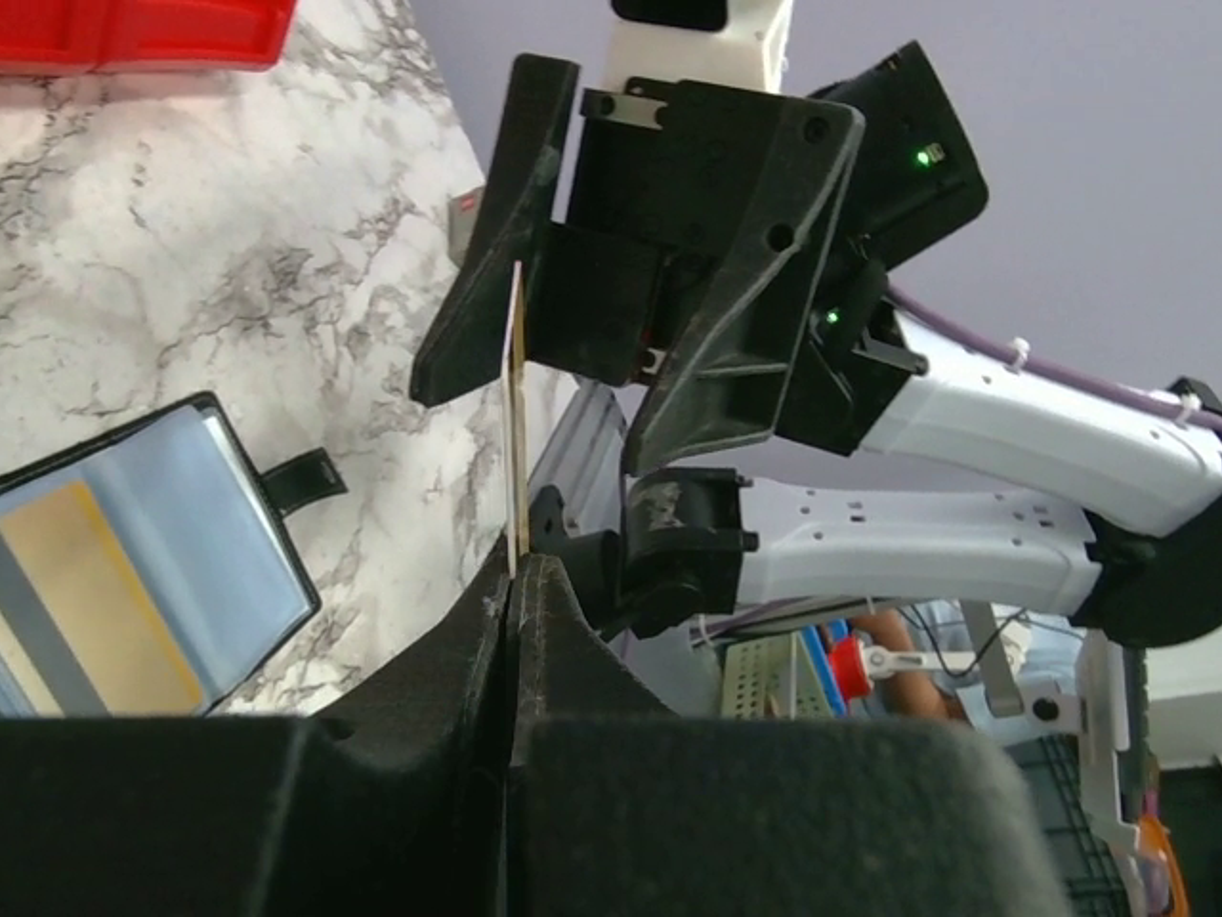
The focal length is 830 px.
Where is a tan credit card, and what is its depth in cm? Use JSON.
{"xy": [41, 572], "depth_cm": 24.2}
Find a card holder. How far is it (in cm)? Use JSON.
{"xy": [304, 478], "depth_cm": 35.2}
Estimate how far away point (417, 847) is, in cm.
5.1
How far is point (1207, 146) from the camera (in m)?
0.59
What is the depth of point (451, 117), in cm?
65.4
